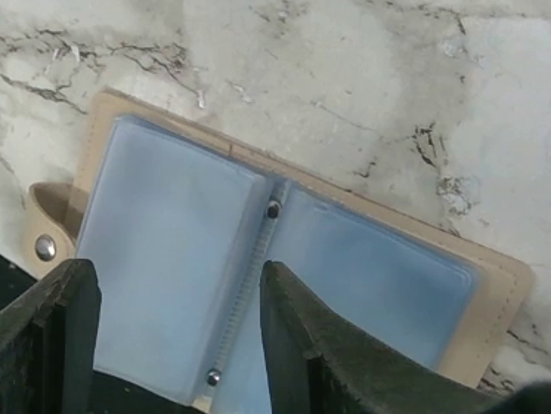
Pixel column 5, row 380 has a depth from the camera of 8.0 centimeters.
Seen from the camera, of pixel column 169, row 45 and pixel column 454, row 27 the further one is pixel column 169, row 45.
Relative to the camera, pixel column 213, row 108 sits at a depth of 22.1 centimeters.
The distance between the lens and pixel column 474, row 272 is 20.3 centimeters.
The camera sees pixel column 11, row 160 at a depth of 25.8 centimeters.
